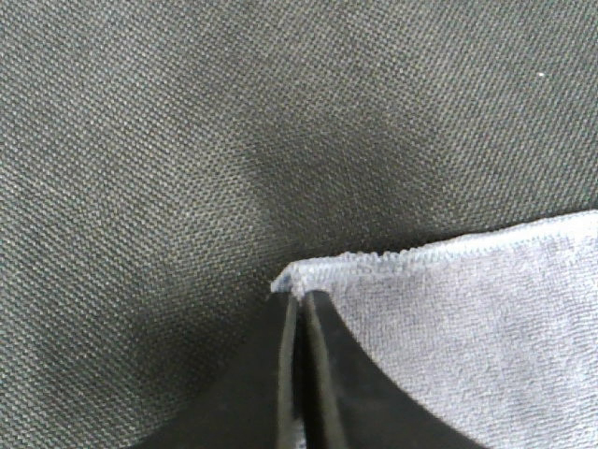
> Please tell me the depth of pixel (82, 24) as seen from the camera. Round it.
Approx. 14 centimetres
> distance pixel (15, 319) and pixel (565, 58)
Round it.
Approx. 18 centimetres
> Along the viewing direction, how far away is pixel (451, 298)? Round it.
Approx. 13 centimetres
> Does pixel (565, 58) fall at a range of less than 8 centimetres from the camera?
No
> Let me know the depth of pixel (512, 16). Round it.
Approx. 15 centimetres
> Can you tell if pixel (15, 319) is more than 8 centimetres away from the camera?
Yes
